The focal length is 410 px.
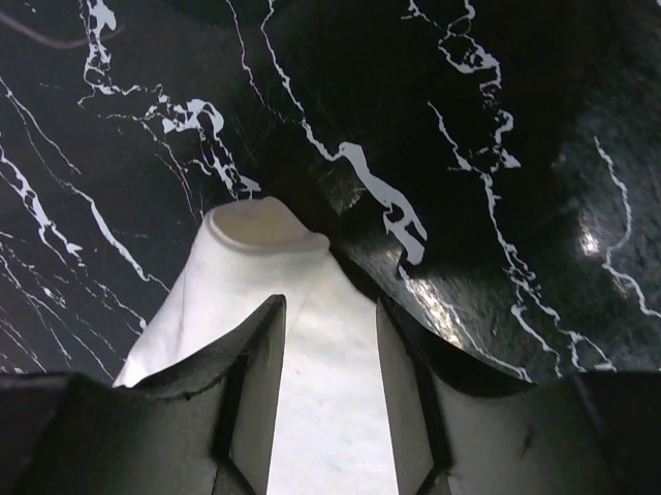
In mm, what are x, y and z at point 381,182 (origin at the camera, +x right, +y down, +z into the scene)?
(17, -25, 145)

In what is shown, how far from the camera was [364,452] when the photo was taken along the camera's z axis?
8.41 inches

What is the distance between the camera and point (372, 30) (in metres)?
0.123

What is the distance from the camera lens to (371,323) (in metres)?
0.173

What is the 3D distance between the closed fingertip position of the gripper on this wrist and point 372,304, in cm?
2.7

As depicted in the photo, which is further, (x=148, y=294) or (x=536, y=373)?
(x=148, y=294)

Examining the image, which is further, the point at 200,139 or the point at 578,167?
the point at 200,139

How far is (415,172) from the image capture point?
0.454ft

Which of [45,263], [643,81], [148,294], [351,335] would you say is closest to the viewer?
[643,81]

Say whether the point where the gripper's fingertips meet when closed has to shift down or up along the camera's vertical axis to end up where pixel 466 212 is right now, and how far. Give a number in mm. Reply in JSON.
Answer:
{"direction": "up", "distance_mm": 33}

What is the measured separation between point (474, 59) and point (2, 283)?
0.329 m

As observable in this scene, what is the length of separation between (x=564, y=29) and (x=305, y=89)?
3.10 inches

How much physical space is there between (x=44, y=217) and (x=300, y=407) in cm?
18.0

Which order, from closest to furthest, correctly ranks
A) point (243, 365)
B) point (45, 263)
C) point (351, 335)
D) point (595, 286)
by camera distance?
point (243, 365)
point (595, 286)
point (351, 335)
point (45, 263)

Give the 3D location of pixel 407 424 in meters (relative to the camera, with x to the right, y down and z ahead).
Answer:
(0.016, 0.038, 0.090)

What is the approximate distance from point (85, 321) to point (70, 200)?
0.091 m

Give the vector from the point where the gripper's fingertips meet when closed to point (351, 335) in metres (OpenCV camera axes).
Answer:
(0.009, 0.018, 0.031)

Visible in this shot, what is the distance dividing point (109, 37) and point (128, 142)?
4.2cm

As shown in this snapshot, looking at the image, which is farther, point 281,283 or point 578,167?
point 281,283

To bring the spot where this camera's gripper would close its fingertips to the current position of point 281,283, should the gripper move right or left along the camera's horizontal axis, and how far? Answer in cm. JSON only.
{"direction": "left", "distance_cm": 2.0}

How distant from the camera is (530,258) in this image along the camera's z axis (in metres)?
0.137

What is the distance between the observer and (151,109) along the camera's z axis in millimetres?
168

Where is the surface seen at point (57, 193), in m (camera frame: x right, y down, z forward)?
(-0.149, -0.031, 0.215)

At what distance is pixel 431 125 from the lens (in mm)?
129

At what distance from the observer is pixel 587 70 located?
0.356ft

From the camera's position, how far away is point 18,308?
28.9 cm

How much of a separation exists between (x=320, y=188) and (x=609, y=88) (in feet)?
0.310
